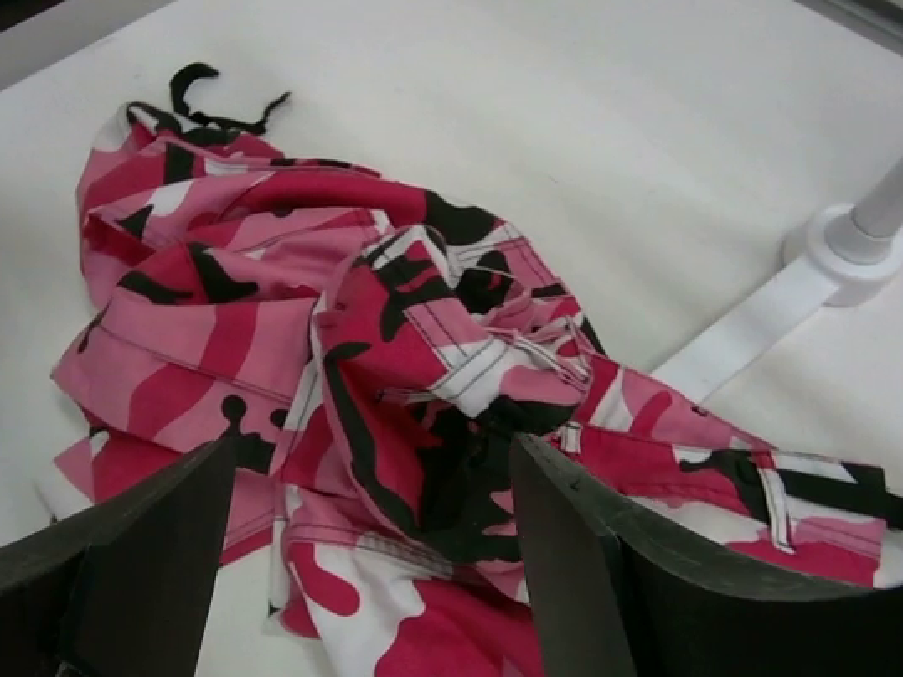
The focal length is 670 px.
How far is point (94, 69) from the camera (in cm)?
57.7
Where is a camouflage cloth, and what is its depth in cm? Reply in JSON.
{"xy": [347, 320], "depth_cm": 25.9}
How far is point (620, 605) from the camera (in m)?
0.077
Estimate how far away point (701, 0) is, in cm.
53.7
